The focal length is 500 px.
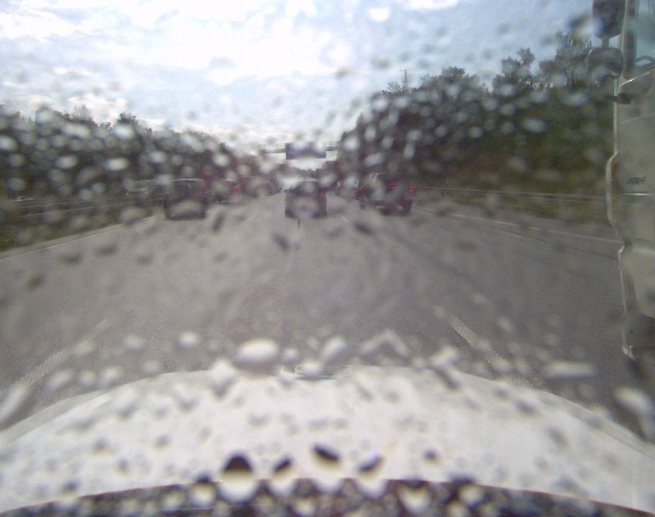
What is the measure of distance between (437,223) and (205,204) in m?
9.54

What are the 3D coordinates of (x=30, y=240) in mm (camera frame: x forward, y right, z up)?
(12496, -7582, 463)

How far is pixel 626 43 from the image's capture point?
284cm

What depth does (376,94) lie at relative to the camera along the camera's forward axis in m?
77.1

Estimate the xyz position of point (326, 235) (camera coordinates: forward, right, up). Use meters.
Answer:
(13.65, -0.04, 0.66)

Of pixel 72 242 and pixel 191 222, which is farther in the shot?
pixel 191 222

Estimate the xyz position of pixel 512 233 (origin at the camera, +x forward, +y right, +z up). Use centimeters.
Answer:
(1358, 490, 72)

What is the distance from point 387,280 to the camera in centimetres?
758

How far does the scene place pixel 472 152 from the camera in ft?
165

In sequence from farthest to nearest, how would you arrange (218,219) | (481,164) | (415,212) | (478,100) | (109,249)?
(478,100) → (481,164) → (415,212) → (218,219) → (109,249)

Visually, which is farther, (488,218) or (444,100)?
(444,100)

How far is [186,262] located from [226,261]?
0.83 meters

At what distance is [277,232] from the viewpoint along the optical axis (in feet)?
47.8

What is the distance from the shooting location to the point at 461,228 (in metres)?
15.3

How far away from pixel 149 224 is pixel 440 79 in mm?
42442

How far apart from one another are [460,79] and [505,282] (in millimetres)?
49561

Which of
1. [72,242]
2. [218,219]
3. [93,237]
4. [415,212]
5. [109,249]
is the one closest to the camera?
[109,249]

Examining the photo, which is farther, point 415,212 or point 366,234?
point 415,212

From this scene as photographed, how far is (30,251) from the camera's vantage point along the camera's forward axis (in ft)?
36.3

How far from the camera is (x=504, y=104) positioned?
60363 millimetres

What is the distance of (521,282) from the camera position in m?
7.41

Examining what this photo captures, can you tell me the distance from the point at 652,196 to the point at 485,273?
4.94 metres

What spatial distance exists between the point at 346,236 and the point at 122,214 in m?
10.4
